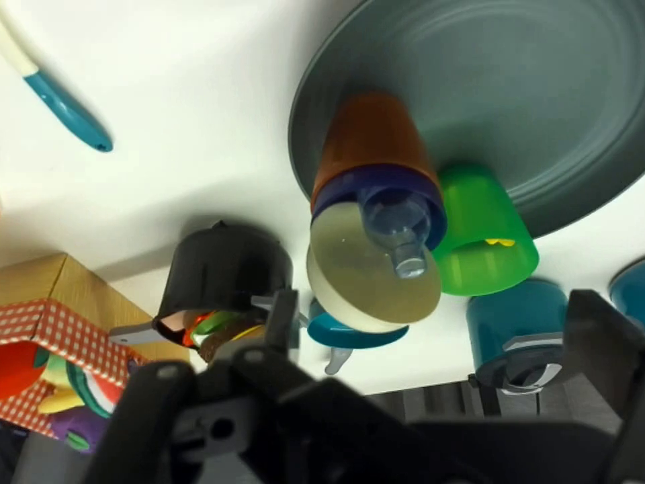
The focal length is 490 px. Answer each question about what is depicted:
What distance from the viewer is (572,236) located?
1.522 ft

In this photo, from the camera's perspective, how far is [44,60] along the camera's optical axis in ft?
1.01

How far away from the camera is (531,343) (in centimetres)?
46.8

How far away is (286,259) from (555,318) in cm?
27.7

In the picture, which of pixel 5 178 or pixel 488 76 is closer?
pixel 488 76

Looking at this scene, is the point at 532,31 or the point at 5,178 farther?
the point at 5,178

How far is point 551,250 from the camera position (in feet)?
1.58

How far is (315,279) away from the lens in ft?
0.84

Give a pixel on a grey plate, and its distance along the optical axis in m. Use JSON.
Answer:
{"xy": [541, 81], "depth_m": 0.314}

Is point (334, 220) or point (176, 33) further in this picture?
point (176, 33)

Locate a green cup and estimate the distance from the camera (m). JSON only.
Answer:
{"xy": [484, 215], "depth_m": 0.335}

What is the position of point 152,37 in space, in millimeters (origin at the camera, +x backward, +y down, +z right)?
(-298, -122, -101)

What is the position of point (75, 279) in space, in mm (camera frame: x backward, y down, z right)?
(-466, 35, -230)

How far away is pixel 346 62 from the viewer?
0.953 feet

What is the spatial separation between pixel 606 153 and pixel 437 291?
18.0cm

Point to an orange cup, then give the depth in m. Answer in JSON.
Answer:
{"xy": [373, 135], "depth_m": 0.282}

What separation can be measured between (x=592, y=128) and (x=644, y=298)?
0.24 metres

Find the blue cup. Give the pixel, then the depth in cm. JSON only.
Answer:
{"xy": [355, 186], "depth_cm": 25.5}

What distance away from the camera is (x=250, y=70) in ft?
1.03

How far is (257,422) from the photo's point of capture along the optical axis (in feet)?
0.38

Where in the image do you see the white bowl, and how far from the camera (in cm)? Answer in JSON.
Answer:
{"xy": [346, 275], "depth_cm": 25.0}

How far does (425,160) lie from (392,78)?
6.6 centimetres
